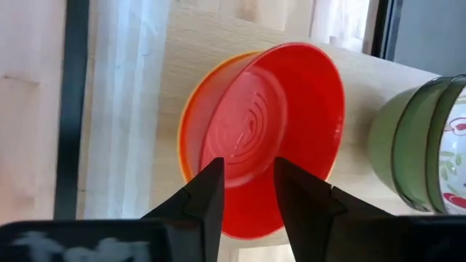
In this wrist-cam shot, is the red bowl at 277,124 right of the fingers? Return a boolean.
true

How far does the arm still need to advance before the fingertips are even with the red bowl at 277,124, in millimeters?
It's 80 mm.

